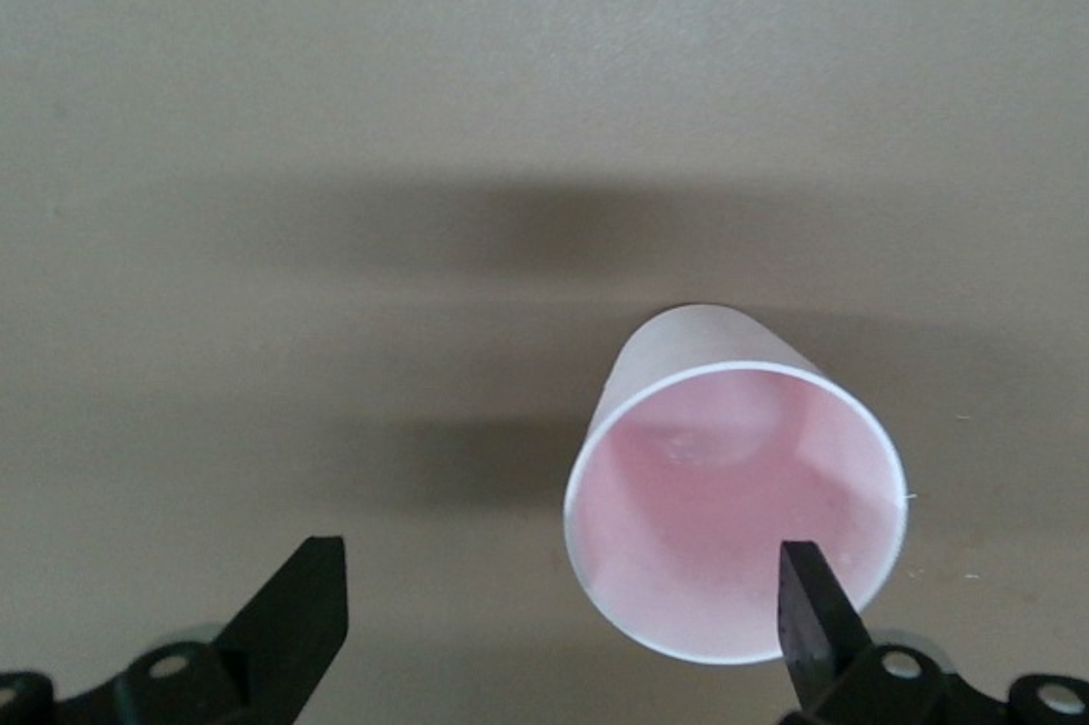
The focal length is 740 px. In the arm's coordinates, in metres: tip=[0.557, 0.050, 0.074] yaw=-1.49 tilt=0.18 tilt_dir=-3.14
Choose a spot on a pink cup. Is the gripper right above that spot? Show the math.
Pink cup: pixel (726, 451)
Going straight down, the gripper lands at: (568, 534)
Offset right in the picture ≈ 0.047 m
Offset up in the picture ≈ -0.017 m (measured parallel to the ground, though from here the point appears above the landing spot)
Picture right, in the arm's axes = (cos(yaw), sin(yaw)) = (cos(-1.49), sin(-1.49)) = (0.081, -0.997)
Picture up, in the arm's axes = (-sin(yaw), cos(yaw)) = (0.997, 0.081)
Move = offset right · picture right + offset up · picture up = 0.047 · (0.081, -0.997) + (-0.017) · (0.997, 0.081) = (-0.013, -0.048) m
Target = tip + move = (0.557, 0.050) + (-0.013, -0.048) = (0.544, 0.002) m
Distance to move = √((-0.013)² + (-0.048)²) = 0.050 m
Lined up (within 0.02 m)? 0.050 ≥ 0.02, so no
